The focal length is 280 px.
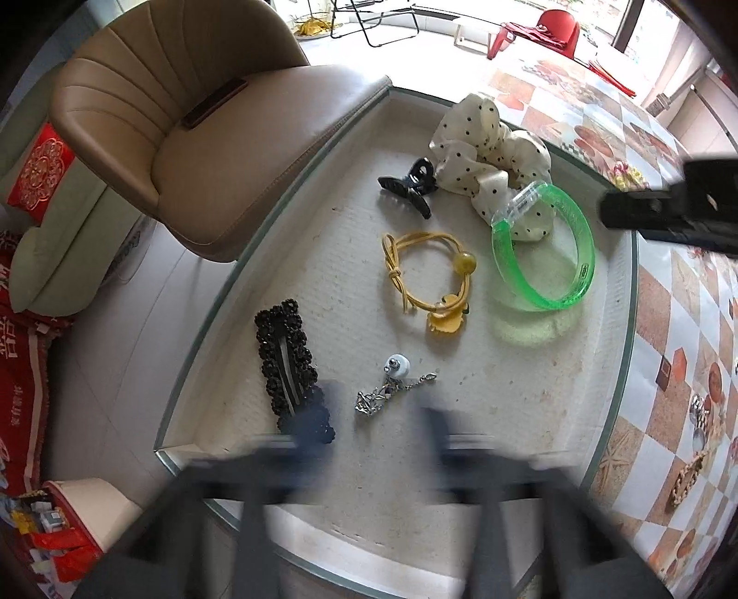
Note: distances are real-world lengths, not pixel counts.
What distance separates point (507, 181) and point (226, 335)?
0.184m

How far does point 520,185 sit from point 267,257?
16.2cm

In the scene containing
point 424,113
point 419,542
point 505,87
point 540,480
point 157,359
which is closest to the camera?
point 540,480

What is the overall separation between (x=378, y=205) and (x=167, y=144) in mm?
586

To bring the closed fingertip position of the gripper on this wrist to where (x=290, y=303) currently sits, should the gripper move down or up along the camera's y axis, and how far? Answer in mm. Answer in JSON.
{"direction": "up", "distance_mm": 41}

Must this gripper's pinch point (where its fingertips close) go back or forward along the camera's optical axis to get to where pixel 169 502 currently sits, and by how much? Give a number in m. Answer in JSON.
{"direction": "back", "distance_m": 0.079}

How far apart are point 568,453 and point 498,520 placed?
121 millimetres

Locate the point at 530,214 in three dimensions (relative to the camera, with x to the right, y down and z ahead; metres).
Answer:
(0.099, -0.063, 0.150)

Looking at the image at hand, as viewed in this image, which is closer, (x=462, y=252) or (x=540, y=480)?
(x=540, y=480)

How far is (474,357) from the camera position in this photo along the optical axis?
0.145 metres

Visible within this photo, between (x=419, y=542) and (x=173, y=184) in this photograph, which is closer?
(x=419, y=542)

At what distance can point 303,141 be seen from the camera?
364 millimetres

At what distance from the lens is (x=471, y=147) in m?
0.149

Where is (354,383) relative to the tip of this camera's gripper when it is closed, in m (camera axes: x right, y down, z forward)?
(-0.009, 0.001, 0.015)

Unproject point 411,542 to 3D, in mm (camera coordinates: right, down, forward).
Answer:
(22, 129, 122)

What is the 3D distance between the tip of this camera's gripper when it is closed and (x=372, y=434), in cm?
2.8

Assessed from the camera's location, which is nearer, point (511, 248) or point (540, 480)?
point (540, 480)

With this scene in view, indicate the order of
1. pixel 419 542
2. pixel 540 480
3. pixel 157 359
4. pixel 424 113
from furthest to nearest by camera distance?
pixel 157 359 > pixel 424 113 > pixel 419 542 > pixel 540 480

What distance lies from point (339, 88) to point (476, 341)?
513mm

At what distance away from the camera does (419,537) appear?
12.3cm

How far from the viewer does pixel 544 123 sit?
200 millimetres

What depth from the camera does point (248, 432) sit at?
0.142 meters

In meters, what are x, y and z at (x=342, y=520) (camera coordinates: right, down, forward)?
(-0.017, 0.114, 0.127)

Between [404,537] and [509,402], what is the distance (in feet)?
0.318

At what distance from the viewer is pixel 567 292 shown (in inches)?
5.96

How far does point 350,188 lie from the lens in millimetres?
178

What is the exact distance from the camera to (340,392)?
0.476 feet
